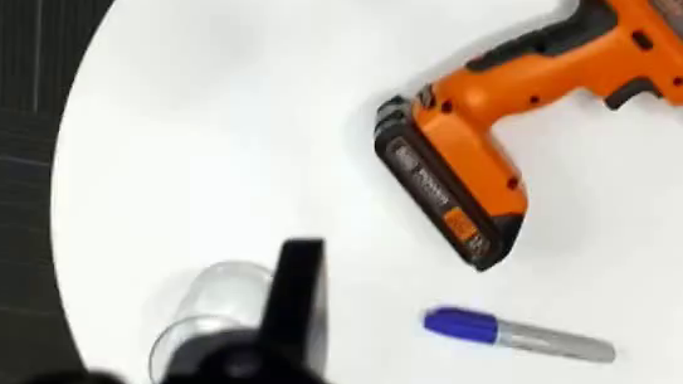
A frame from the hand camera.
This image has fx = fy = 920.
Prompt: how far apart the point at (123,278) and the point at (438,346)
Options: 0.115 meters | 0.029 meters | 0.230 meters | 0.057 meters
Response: 0.230 meters

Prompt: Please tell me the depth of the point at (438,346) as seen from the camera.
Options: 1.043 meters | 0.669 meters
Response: 0.669 meters

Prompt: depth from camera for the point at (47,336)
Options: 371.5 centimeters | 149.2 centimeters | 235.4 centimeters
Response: 149.2 centimeters

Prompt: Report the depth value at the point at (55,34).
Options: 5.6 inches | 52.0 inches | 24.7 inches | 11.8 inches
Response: 52.0 inches

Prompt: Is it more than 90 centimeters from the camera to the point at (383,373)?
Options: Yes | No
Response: No

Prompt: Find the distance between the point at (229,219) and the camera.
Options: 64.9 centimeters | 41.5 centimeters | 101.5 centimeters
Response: 64.9 centimeters

